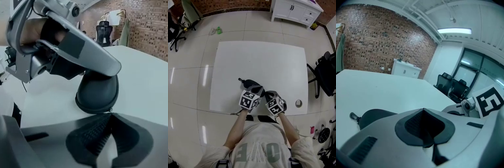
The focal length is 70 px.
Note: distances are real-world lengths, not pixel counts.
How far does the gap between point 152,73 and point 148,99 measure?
0.132 metres

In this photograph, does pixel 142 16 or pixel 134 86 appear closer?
pixel 134 86

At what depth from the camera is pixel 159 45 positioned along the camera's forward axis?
0.931 metres

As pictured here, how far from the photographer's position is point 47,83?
0.236 metres

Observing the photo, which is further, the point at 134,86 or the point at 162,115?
the point at 134,86

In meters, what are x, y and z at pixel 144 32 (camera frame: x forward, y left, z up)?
(1.166, -1.510, 1.403)

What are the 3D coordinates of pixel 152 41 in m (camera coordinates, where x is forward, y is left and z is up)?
(1.068, -1.641, 1.106)

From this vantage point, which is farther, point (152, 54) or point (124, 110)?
point (152, 54)

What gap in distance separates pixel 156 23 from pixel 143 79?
2.093m

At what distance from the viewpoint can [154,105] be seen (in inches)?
4.03

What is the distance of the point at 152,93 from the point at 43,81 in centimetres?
32.9

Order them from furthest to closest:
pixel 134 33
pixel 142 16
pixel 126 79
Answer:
pixel 134 33 > pixel 142 16 > pixel 126 79

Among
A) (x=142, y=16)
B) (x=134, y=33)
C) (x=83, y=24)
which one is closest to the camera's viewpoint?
(x=142, y=16)

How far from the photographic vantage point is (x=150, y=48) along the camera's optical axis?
3.915 feet

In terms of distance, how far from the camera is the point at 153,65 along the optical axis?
0.204m

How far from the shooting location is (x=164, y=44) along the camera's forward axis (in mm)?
815

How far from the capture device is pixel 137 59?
0.262 metres

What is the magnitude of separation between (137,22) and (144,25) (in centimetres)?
26.4

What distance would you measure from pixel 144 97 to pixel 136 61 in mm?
208

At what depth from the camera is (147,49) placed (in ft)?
4.269

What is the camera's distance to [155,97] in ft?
0.371

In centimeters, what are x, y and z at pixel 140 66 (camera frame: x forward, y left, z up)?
(22.0, -22.1, 7.1)

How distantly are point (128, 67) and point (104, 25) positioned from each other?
2085 mm
